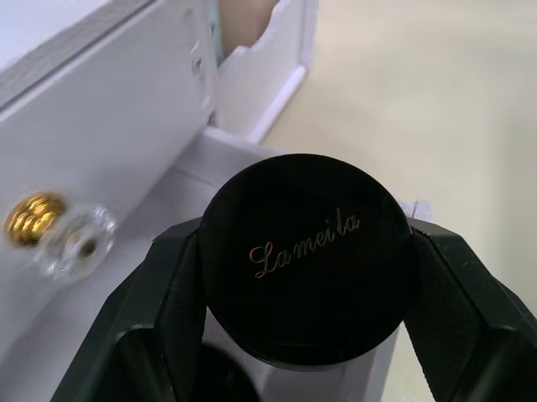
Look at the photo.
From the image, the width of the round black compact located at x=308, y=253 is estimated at 4.9 centimeters.
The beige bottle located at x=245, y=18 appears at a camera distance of 18.3 centimeters.
